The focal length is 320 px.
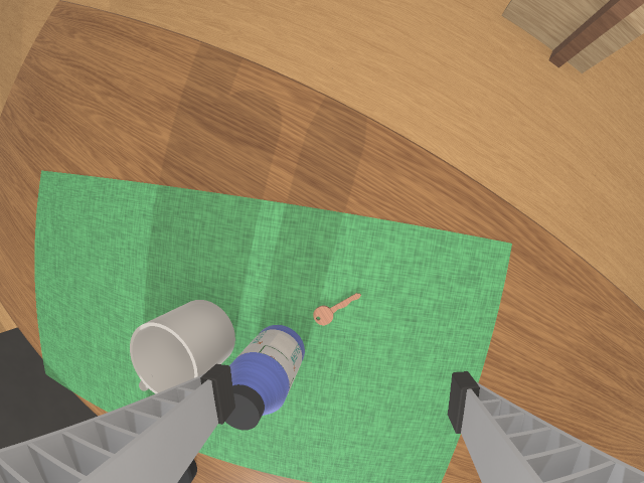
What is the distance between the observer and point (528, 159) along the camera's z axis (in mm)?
979

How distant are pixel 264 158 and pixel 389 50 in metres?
0.995

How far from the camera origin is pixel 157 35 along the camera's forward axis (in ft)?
1.016

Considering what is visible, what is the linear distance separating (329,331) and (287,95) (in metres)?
0.232

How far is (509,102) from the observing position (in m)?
0.974

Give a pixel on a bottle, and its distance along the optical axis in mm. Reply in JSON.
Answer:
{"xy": [265, 374], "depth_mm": 216}

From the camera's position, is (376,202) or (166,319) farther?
(376,202)

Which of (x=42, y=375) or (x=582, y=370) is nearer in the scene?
(x=582, y=370)

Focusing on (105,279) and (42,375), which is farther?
(42,375)

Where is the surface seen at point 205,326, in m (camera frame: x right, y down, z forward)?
(-0.105, 0.075, 0.269)

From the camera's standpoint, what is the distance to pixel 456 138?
1.012 m

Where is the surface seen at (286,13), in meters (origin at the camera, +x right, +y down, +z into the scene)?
(-0.170, -0.901, 1.062)

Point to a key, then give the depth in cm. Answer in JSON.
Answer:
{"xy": [328, 312], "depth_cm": 29.7}

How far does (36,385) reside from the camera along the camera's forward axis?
52.2cm

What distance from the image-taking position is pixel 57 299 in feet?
1.151

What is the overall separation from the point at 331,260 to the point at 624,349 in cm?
38.3

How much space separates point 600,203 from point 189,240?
4.585 feet

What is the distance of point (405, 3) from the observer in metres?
0.999

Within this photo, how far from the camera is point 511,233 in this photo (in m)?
0.273

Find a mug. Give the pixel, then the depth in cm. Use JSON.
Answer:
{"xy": [170, 356], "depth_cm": 29.0}
